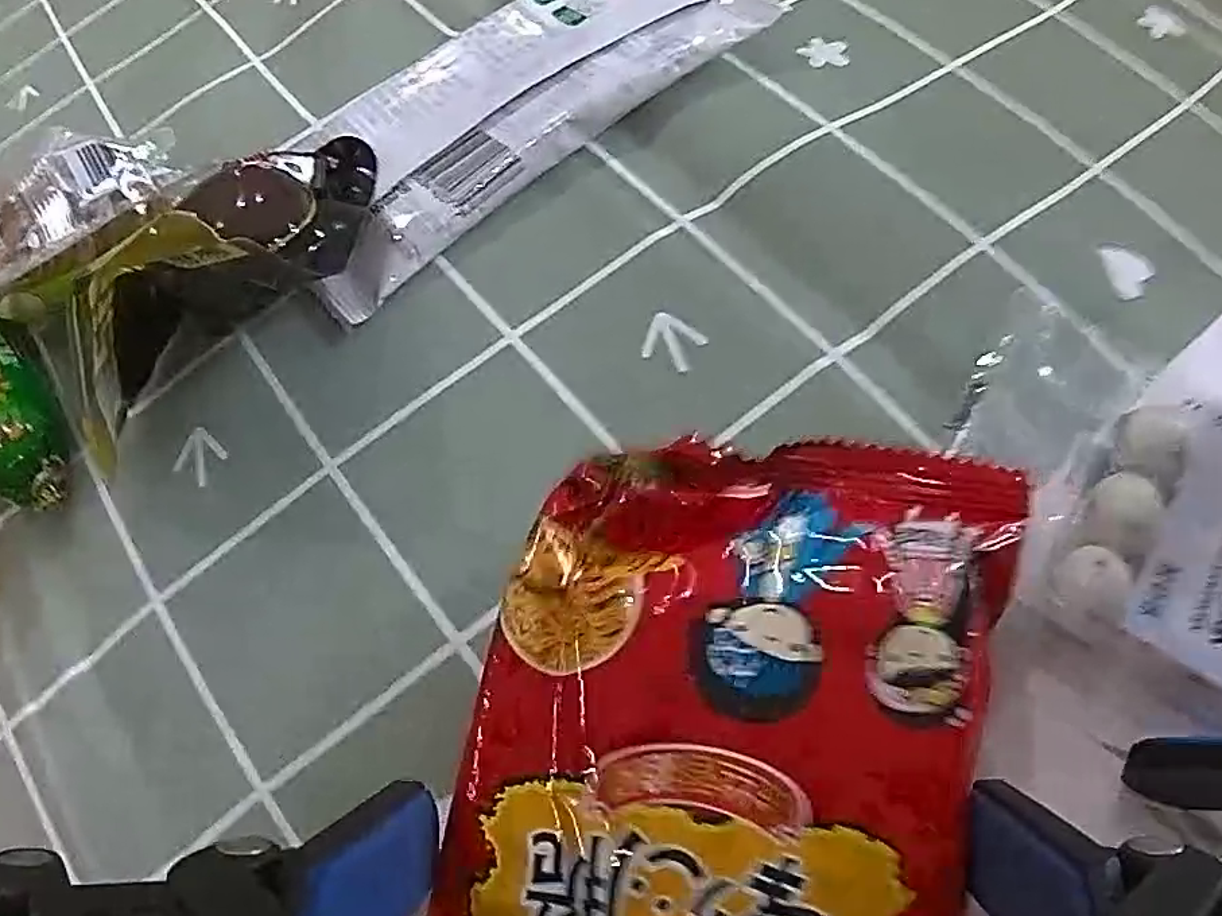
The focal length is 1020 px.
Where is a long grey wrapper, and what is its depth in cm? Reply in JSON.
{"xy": [547, 74], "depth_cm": 22.8}
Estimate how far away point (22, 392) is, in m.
0.192
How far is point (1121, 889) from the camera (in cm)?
9.5
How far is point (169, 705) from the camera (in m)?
0.181
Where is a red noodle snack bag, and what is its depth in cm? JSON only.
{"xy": [732, 740], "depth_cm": 13.9}
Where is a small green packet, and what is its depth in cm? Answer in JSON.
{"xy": [7, 416], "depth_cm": 18.7}
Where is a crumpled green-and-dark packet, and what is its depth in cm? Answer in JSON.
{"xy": [178, 252], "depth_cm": 17.8}
